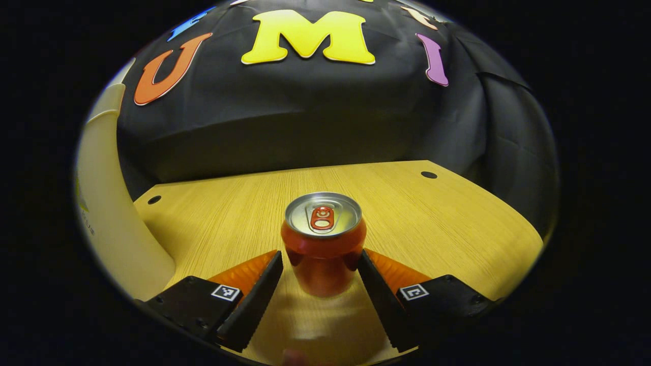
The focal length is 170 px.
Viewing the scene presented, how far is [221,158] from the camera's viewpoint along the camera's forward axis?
0.364 metres

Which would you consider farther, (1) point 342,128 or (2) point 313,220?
(1) point 342,128

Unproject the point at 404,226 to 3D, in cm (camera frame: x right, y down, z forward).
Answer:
(11.9, 6.6, 21.6)

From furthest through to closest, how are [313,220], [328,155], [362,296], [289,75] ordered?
[328,155] > [289,75] > [362,296] > [313,220]

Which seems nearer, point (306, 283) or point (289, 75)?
point (306, 283)

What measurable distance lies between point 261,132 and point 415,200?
38.5cm

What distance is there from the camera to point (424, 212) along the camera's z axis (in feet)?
0.796

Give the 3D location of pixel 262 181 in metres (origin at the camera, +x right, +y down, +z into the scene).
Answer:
(-0.153, -0.019, 0.382)

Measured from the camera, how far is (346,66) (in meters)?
0.298

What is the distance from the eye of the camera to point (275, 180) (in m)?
0.386

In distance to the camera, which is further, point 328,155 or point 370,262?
point 328,155

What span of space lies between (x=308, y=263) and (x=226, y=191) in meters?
0.328

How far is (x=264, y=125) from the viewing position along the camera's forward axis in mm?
347

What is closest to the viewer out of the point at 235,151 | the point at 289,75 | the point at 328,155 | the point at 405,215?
the point at 405,215

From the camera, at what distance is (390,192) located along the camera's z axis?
0.310 metres

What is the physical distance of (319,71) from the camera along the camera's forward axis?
29.8 cm

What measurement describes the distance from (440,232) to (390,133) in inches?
13.64

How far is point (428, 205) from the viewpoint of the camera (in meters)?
0.265

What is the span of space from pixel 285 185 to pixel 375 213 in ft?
0.676

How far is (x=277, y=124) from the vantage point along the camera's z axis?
1.162ft

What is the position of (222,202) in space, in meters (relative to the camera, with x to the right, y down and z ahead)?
(-0.219, 0.034, 0.299)

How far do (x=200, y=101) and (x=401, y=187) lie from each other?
0.543 meters

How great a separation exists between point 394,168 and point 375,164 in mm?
59
